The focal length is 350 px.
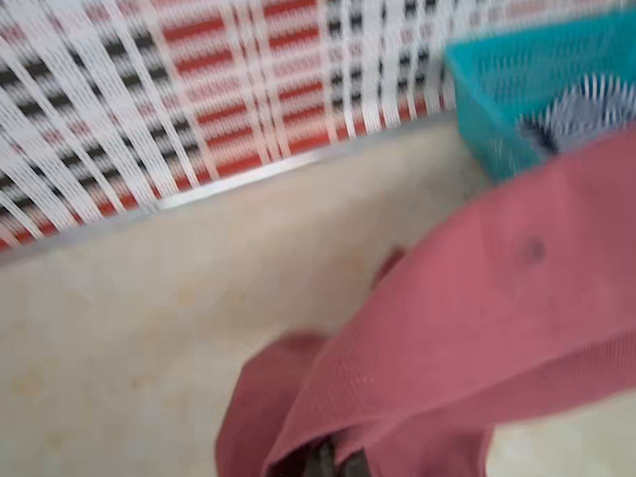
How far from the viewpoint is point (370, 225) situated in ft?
1.448

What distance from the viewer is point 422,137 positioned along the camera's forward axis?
536 millimetres

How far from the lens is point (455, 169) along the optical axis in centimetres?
48.8

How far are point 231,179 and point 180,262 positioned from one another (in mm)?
139

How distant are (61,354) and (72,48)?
299 mm

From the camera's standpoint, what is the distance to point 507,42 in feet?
1.586

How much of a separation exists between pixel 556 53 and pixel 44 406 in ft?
2.415

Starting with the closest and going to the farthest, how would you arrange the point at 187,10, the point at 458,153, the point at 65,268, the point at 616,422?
the point at 616,422, the point at 187,10, the point at 65,268, the point at 458,153

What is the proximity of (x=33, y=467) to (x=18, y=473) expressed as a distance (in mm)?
13

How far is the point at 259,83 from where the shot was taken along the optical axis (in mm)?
486

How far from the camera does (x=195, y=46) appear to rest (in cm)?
43.1

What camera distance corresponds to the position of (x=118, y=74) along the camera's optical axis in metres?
0.425

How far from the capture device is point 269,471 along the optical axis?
0.286 feet

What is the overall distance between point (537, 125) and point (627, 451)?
1.223ft

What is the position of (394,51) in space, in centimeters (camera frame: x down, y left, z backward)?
(-24.7, -11.1, -51.7)

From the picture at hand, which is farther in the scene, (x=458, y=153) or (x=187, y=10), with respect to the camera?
(x=458, y=153)

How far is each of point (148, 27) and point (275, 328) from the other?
33.2cm

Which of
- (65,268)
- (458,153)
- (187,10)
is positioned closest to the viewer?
(187,10)

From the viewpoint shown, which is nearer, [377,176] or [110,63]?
[110,63]

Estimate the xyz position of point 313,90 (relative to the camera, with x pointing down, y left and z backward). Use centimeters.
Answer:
(-19.5, 0.5, -51.9)

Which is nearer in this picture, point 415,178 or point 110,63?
point 110,63

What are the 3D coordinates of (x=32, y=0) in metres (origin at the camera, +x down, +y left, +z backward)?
(-0.207, 0.267, -0.359)

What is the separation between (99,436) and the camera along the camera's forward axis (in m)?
0.316
